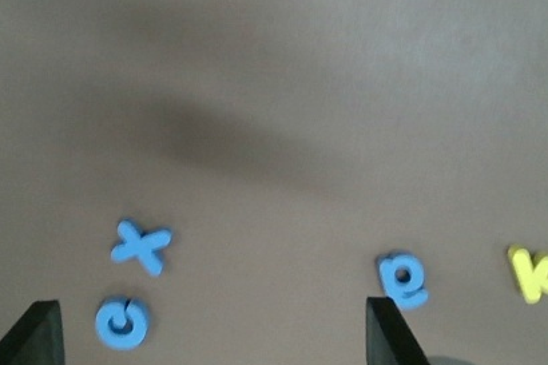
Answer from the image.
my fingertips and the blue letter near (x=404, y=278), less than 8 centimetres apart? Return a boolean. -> false
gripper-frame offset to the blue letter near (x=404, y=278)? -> 10.3 centimetres right, 5.1 centimetres down, 13.2 centimetres forward
